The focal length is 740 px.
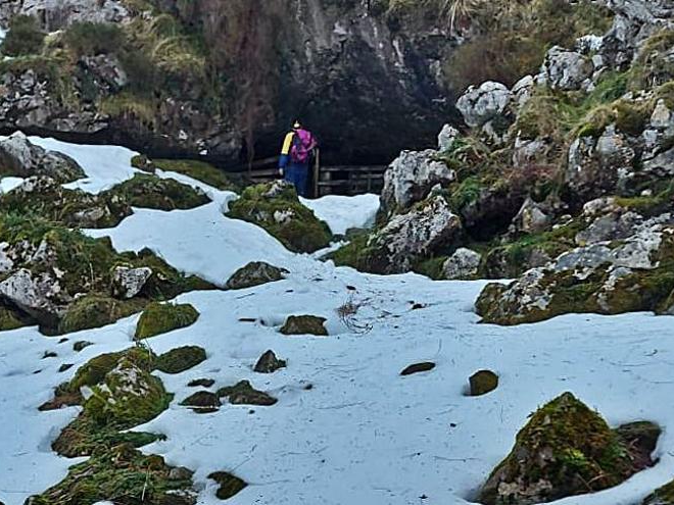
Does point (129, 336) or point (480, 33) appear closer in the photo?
point (129, 336)

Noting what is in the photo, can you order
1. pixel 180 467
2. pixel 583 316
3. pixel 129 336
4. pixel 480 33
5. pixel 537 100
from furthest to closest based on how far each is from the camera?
pixel 480 33 > pixel 537 100 > pixel 129 336 > pixel 583 316 > pixel 180 467

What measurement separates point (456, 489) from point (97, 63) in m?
14.2

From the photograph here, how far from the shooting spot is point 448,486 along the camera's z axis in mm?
3902

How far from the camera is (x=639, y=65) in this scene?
9824 mm

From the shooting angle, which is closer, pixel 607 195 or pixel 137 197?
pixel 607 195

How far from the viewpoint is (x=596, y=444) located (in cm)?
370

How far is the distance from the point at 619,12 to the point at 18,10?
1383 cm

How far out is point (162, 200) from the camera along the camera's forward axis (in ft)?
38.2

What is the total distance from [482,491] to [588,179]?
587 centimetres

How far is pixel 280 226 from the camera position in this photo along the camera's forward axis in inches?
446

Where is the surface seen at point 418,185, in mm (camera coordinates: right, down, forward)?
(1154, -960, 10538)

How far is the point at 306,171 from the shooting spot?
16237 millimetres

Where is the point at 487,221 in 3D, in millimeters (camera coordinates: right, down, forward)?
(1959, -399, 9663)

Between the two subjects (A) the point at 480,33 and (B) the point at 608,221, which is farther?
(A) the point at 480,33

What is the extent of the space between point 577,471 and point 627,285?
2.96m

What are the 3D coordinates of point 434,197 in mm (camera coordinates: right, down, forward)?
(1289, -731, 9808)

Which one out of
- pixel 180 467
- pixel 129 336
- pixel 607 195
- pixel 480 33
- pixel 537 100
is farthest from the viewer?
pixel 480 33

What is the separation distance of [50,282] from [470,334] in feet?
15.5

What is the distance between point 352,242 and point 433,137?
7157 mm

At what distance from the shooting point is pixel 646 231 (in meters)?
7.04

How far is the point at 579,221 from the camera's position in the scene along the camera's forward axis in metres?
8.23

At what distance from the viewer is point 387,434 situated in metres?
4.56
